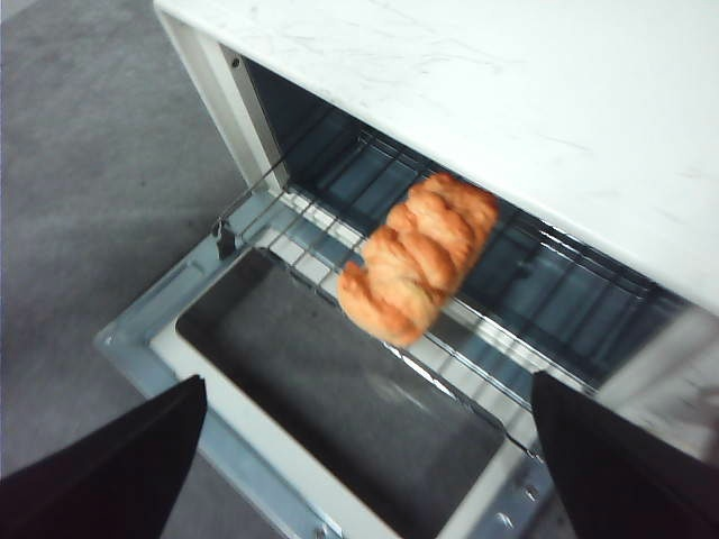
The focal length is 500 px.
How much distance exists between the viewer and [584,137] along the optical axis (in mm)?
187

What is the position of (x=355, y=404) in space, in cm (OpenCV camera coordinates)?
(-0.9, 9.6, 35.4)

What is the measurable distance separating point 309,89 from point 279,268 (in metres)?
0.212

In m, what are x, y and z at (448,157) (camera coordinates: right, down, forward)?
(0.031, -0.042, 0.193)

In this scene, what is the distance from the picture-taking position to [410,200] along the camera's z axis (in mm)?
287

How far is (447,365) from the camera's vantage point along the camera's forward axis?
0.344 meters

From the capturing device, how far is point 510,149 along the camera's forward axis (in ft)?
0.619

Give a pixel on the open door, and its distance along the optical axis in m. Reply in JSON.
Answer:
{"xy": [146, 337], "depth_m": 0.351}

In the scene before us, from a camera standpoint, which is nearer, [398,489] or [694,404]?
[694,404]

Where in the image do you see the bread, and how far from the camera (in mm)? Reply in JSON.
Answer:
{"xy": [418, 257], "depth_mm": 265}

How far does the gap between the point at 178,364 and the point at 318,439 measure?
10.7 centimetres

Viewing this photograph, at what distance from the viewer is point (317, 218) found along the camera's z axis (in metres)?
0.384

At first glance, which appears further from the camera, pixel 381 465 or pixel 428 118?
pixel 381 465

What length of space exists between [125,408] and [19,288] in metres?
0.153

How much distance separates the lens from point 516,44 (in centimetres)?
21.2

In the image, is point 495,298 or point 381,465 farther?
point 495,298

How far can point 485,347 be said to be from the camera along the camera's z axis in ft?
1.081

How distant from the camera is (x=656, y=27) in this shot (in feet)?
0.684
